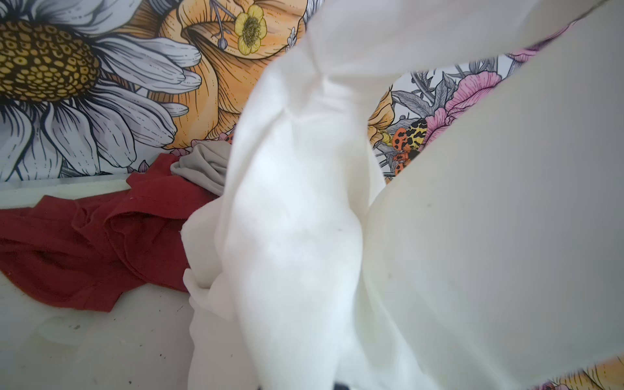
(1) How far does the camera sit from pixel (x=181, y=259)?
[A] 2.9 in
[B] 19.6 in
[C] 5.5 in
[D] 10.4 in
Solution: D
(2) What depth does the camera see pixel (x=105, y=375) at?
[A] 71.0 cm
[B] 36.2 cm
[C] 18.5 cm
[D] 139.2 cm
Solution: C
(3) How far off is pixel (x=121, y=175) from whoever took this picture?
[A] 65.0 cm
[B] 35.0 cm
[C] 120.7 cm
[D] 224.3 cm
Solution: B
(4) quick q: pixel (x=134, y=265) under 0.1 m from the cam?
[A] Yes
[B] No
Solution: B
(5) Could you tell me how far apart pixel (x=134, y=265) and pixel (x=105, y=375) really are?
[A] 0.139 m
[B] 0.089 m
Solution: B
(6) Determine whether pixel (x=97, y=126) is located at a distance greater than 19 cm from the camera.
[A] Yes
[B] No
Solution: A
